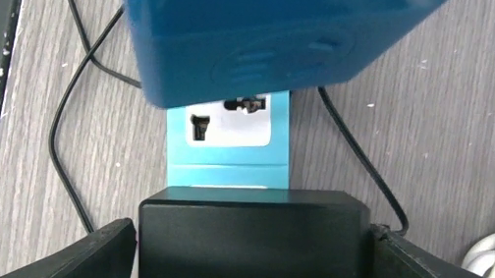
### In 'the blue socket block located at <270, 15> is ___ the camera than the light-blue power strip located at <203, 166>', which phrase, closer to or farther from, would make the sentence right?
Closer to.

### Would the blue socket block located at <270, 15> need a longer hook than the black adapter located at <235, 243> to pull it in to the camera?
No.

